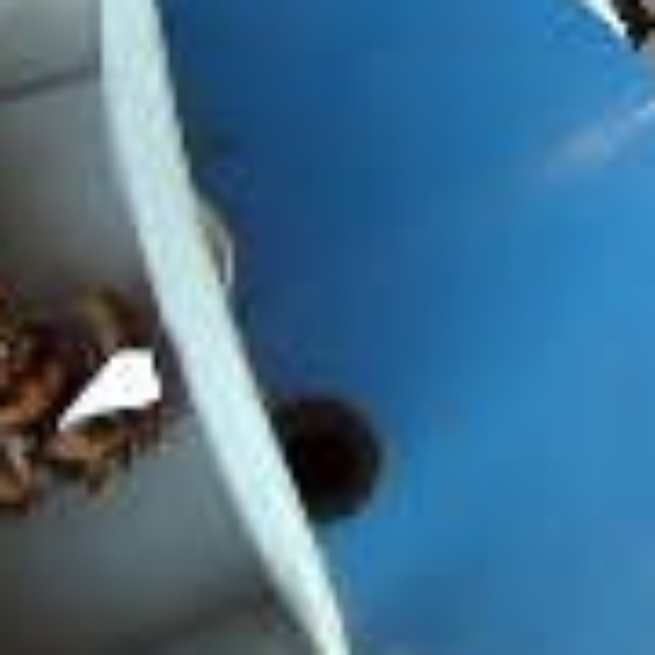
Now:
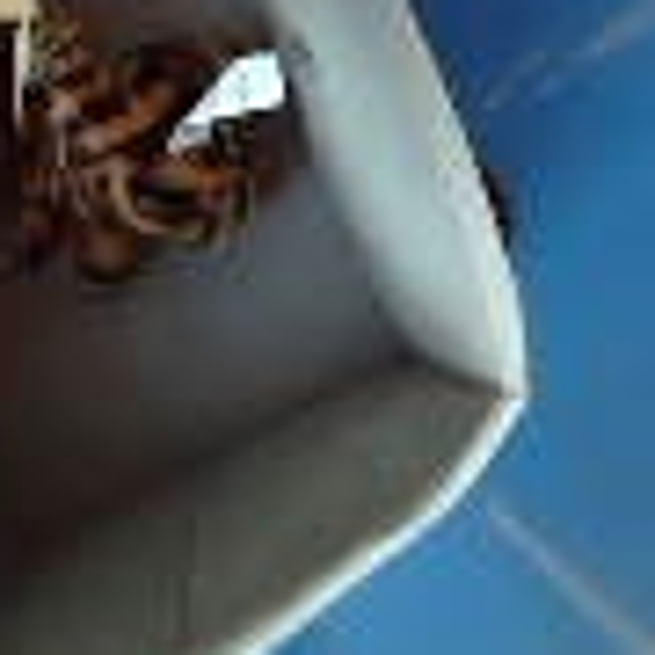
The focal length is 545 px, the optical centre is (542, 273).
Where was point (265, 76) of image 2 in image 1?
[142, 373]
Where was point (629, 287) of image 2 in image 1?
[495, 512]
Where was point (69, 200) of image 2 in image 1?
out of view
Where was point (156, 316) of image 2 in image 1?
[51, 542]
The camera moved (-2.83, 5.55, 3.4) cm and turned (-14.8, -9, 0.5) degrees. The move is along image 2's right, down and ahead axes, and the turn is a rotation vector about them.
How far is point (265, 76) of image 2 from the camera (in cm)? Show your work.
Same point in image 1: (142, 373)
Lens distortion: too large to triangulate
Depth ~ 16.5 cm
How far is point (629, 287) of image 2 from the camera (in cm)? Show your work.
Same point in image 1: (495, 512)
Lens distortion: too large to triangulate
Depth ~ 34.2 cm
